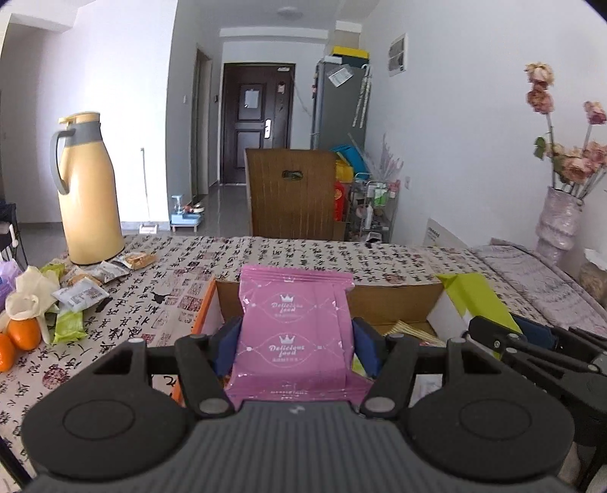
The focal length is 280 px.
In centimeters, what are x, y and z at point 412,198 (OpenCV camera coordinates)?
(76.1, -36.5, 175.8)

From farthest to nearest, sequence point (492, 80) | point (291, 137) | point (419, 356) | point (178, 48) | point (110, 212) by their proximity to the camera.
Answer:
point (291, 137)
point (178, 48)
point (492, 80)
point (110, 212)
point (419, 356)

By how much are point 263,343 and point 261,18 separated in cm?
440.1

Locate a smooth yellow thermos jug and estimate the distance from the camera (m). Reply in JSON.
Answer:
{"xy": [89, 197], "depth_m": 0.436}

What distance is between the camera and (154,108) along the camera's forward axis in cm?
213.5

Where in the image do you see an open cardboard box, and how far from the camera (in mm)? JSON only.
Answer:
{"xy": [395, 300], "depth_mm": 369}

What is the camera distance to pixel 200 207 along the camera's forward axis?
2917 mm

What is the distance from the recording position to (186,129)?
9.252 feet

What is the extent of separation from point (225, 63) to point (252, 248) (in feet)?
14.80

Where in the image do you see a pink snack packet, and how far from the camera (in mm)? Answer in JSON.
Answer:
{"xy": [294, 334], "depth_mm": 131}

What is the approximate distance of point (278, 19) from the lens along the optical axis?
2970mm

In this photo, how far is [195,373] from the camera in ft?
0.24

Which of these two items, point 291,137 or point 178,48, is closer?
point 178,48

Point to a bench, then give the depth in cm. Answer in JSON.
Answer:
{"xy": [342, 258], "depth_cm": 58.7}

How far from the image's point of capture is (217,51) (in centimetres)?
340.8

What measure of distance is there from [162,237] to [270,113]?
422.0 centimetres

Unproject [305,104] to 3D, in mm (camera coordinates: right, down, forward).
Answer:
(120, -2388, 4100)

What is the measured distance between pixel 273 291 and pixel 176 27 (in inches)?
117.74

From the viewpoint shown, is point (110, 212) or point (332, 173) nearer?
point (110, 212)

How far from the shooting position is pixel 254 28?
326.7 cm

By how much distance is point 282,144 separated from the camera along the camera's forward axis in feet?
14.48
